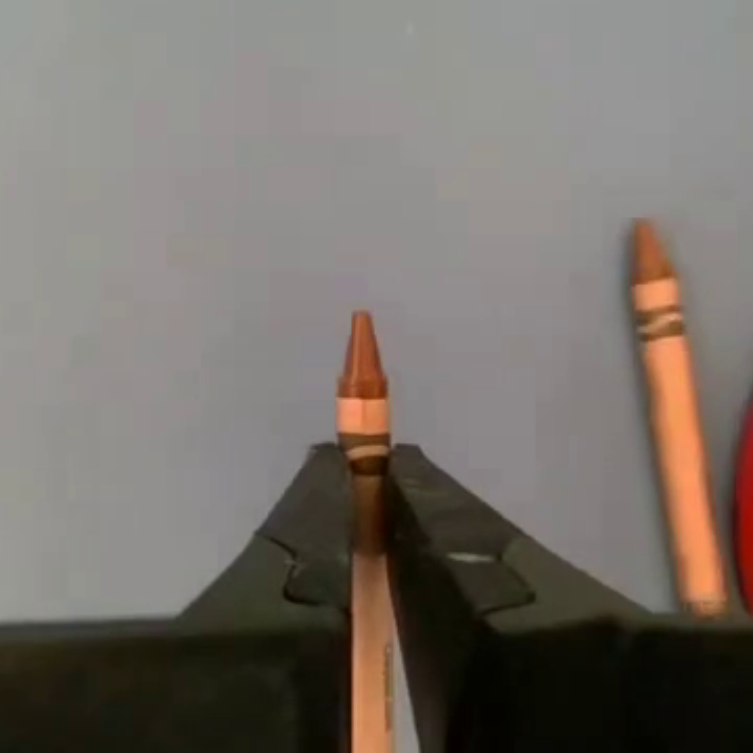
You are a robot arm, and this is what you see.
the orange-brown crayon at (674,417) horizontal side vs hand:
Right.
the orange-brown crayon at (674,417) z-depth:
13.6 centimeters.
